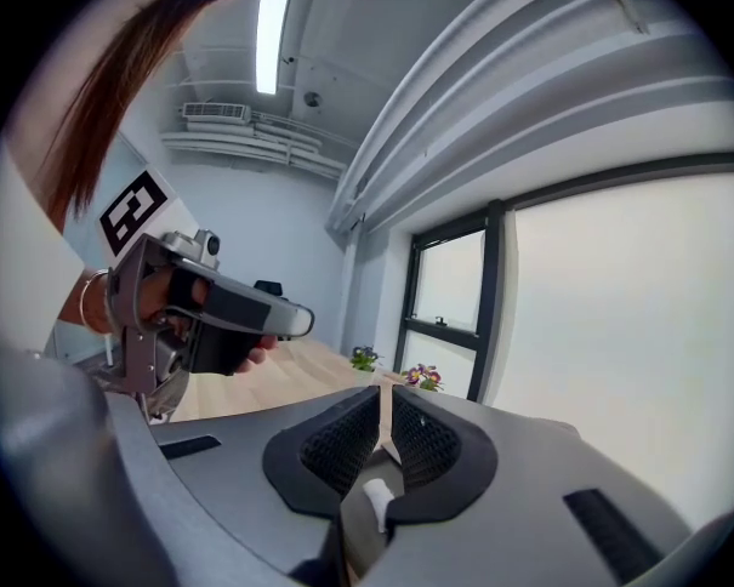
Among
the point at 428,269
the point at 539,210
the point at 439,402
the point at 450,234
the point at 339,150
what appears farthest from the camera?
the point at 339,150

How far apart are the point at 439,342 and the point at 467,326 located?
269 millimetres

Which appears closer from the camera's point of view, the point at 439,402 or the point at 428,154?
the point at 439,402

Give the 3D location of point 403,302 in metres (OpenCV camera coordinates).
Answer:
(0.346, 0.087, 1.713)

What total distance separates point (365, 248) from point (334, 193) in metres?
1.025

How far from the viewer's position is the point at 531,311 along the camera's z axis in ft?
2.378

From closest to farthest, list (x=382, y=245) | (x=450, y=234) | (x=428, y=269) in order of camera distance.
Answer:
(x=450, y=234) < (x=428, y=269) < (x=382, y=245)

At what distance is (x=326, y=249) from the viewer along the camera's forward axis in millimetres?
2462

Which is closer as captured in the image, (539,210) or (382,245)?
(539,210)

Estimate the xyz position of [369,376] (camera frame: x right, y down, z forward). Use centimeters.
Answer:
(0.6, 28.5, 59.4)

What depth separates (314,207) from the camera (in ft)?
7.881

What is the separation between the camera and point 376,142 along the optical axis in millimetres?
887

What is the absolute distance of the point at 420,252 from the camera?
5.479 feet

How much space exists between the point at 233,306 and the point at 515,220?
1.281m

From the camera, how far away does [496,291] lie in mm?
862

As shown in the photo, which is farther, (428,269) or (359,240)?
(359,240)

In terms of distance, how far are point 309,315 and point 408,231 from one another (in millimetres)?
1723

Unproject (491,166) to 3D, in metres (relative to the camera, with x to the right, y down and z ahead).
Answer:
(0.608, -0.637, 0.686)

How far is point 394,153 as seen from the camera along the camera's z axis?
0.974 m

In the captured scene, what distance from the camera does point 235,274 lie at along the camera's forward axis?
2.074 m

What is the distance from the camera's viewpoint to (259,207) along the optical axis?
2.164 metres

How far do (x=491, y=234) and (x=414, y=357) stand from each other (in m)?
1.165

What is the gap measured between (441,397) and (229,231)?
2825 millimetres
